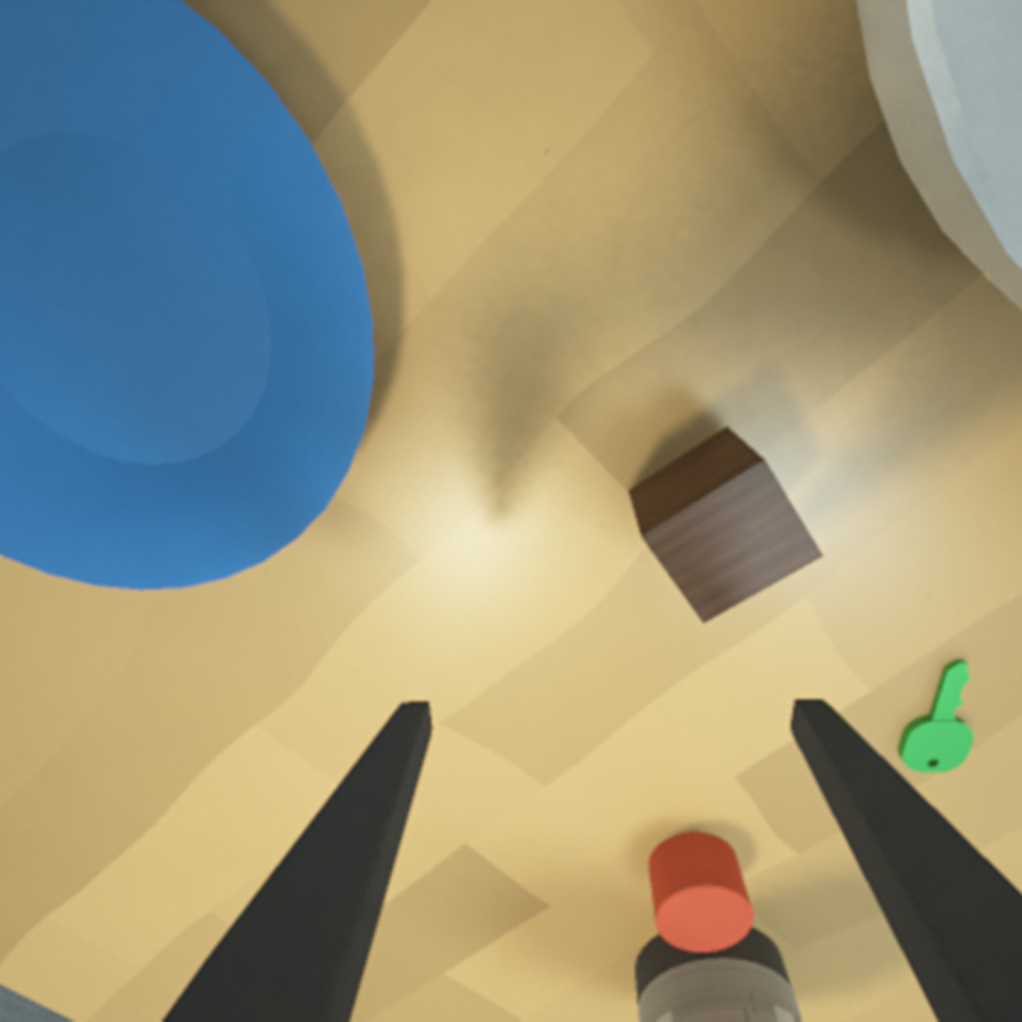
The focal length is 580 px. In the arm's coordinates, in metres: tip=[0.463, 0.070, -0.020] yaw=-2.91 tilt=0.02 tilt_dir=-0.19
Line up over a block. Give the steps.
Block: pixel (720, 524)
Spot straight below the gripper: (598, 586)
Offset right in the picture ≈ 0.028 m
Offset up in the picture ≈ 0.036 m
Picture right, in the arm's axes = (cos(yaw), sin(yaw)) = (cos(-2.91), sin(-2.91)) = (-0.973, -0.230)
Picture up, in the arm's axes = (-sin(yaw), cos(yaw)) = (0.230, -0.973)
Move = offset right × picture right + offset up × picture up = 0.028 × (-0.973, -0.230) + 0.036 × (0.230, -0.973) = (-0.019, -0.041) m
Goal = tip + move = (0.463, 0.070) + (-0.019, -0.041) = (0.444, 0.029) m
Length of the move = √((-0.019)² + (-0.041)²) = 0.045 m
Lined up already (within 0.02 m)? 0.045 ≥ 0.02, so no
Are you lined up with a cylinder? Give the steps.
Cylinder: pixel (699, 893)
Spot straight below the gripper: (598, 586)
Offset right in the picture ≈ 0.035 m
Offset up in the picture ≈ -0.109 m
Picture right, in the arm's axes = (cos(yaw), sin(yaw)) = (cos(-2.91), sin(-2.91)) = (-0.973, -0.230)
Picture up, in the arm's axes = (-sin(yaw), cos(yaw)) = (0.230, -0.973)
Move = offset right × picture right + offset up × picture up = 0.035 × (-0.973, -0.230) + (-0.109) × (0.230, -0.973) = (-0.059, 0.098) m
Goal = tip + move = (0.463, 0.070) + (-0.059, 0.098) = (0.404, 0.168) m
Length of the move = √((-0.059)² + 0.098²) = 0.114 m
Lined up (within 0.02 m)? 0.114 ≥ 0.02, so no
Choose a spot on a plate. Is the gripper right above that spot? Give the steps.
Plate: pixel (107, 290)
Spot straight below the gripper: (598, 586)
Offset right in the picture ≈ -0.128 m
Offset up in the picture ≈ 0.090 m
Picture right, in the arm's axes = (cos(yaw), sin(yaw)) = (cos(-2.91), sin(-2.91)) = (-0.973, -0.230)
Picture up, in the arm's axes = (-sin(yaw), cos(yaw)) = (0.230, -0.973)
Move = offset right × picture right + offset up × picture up = -0.128 × (-0.973, -0.230) + 0.090 × (0.230, -0.973) = (0.145, -0.058) m
Goal = tip + move = (0.463, 0.070) + (0.145, -0.058) = (0.608, 0.012) m
Length of the move = √(0.145² + (-0.058)²) = 0.156 m
Lined up (within 0.02 m)? 0.156 ≥ 0.02, so no
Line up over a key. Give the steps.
Key: pixel (940, 729)
Spot straight below the gripper: (598, 586)
Offset right in the picture ≈ 0.116 m
Offset up in the picture ≈ -0.053 m
Picture right, in the arm's axes = (cos(yaw), sin(yaw)) = (cos(-2.91), sin(-2.91)) = (-0.973, -0.230)
Picture up, in the arm's axes = (-sin(yaw), cos(yaw)) = (0.230, -0.973)
Move = offset right × picture right + offset up × picture up = 0.116 × (-0.973, -0.230) + (-0.053) × (0.230, -0.973) = (-0.125, 0.025) m
Goal = tip + move = (0.463, 0.070) + (-0.125, 0.025) = (0.338, 0.095) m
Length of the move = √((-0.125)² + 0.025²) = 0.127 m
Lined up already (within 0.02 m)? 0.127 ≥ 0.02, so no
